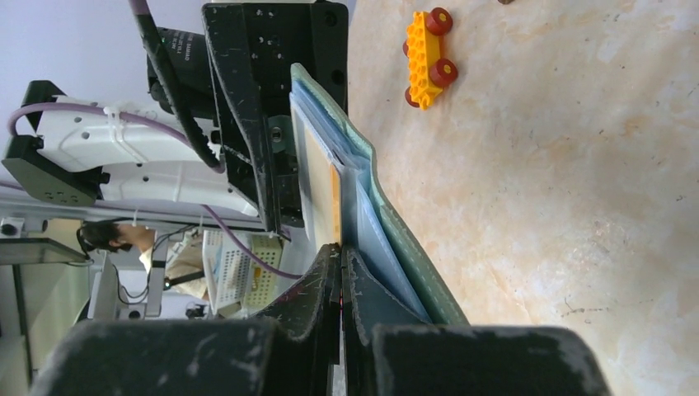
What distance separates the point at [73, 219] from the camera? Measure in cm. 77.8
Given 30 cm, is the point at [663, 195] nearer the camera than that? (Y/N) Y
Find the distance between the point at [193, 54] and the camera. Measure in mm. 262
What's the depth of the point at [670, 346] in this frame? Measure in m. 0.184
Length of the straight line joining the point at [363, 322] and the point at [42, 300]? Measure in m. 5.636
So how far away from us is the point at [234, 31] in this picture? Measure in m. 0.185
